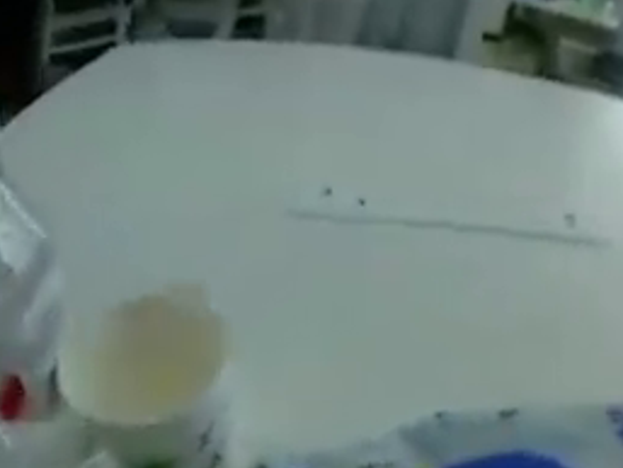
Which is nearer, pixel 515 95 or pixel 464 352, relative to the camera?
pixel 464 352

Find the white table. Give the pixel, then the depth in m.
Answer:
(503,299), 0.344 m

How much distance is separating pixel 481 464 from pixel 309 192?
0.292 metres

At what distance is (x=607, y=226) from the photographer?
445 mm

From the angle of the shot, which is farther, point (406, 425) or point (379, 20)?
point (379, 20)

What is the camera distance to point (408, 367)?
290mm

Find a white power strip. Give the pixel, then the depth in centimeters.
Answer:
[442, 217], 43.5 centimeters

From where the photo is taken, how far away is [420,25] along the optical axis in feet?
3.936

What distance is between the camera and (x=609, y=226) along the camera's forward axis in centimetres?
44.5

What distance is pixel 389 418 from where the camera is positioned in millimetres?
260

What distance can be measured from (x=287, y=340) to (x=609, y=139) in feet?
2.029

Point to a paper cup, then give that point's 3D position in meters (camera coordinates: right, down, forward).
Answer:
(151, 391), at (-0.062, 0.052, 0.179)

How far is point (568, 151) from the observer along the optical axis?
1.982 feet

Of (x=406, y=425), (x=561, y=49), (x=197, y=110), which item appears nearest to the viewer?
(x=406, y=425)

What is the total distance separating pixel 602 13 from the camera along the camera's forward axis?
2.822 metres

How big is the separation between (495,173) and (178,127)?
0.363 metres

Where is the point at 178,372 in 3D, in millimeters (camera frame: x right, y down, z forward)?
(-53, 48, 187)

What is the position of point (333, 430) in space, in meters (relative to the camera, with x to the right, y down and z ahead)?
(0.008, 0.099, 0.254)

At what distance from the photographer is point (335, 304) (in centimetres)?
33.7

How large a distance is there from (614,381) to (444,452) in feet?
0.461
